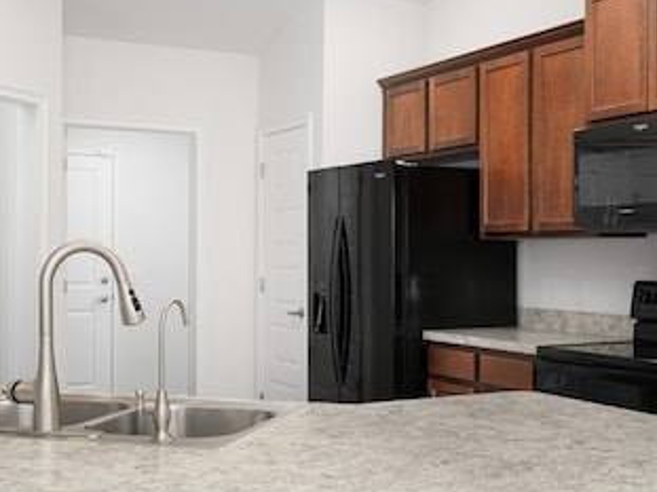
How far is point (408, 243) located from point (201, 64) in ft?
8.25

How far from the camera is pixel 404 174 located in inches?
179

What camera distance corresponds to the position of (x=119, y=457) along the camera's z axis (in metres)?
1.61

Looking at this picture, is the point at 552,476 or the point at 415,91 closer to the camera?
the point at 552,476

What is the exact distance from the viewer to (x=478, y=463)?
4.99ft

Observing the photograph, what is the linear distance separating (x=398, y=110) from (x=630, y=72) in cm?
191

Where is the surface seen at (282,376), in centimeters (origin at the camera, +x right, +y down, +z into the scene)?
(-29, 83, 605)

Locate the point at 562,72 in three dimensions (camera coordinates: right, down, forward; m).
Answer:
(1.02, -0.75, 4.17)

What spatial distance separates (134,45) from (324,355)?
2.48 m

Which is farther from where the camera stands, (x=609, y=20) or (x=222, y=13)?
(x=222, y=13)

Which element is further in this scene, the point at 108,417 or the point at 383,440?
the point at 108,417

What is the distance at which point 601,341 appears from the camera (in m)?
4.15

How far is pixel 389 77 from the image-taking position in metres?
5.46

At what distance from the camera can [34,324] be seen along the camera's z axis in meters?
6.16

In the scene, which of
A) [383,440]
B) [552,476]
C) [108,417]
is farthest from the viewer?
[108,417]

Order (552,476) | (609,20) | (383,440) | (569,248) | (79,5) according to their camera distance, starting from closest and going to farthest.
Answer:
1. (552,476)
2. (383,440)
3. (609,20)
4. (569,248)
5. (79,5)

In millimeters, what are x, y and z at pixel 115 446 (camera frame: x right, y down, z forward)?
(-375, 354, 1698)

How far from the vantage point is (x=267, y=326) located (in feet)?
20.6

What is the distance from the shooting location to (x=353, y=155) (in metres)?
5.52

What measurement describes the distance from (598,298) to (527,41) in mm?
1222

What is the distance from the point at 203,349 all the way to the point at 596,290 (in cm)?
287

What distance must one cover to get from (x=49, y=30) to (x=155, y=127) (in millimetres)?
1084

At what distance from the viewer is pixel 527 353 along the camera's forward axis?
13.0 feet
